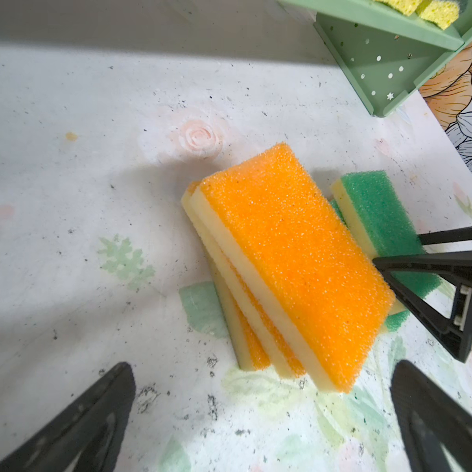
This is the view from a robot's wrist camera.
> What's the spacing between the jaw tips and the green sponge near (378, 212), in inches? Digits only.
7.2
